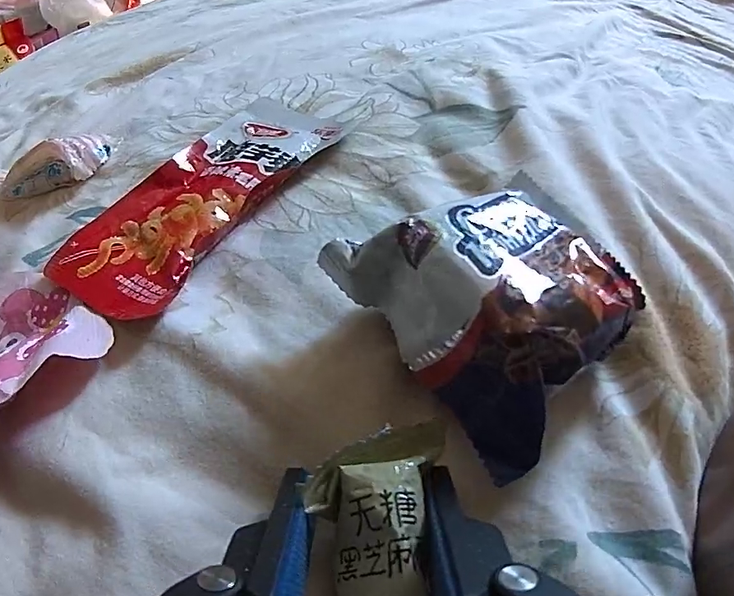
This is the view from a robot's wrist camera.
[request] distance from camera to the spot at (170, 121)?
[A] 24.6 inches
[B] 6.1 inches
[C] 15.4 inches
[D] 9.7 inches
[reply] D
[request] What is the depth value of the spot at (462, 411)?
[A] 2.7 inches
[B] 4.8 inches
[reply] B
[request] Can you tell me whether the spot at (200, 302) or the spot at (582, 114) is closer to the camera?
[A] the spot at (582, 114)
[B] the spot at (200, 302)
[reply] B
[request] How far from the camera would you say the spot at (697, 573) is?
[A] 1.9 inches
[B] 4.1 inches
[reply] B
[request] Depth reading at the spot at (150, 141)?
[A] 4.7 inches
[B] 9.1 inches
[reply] B
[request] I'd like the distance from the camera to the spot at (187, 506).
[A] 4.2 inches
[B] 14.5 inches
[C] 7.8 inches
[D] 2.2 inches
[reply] A
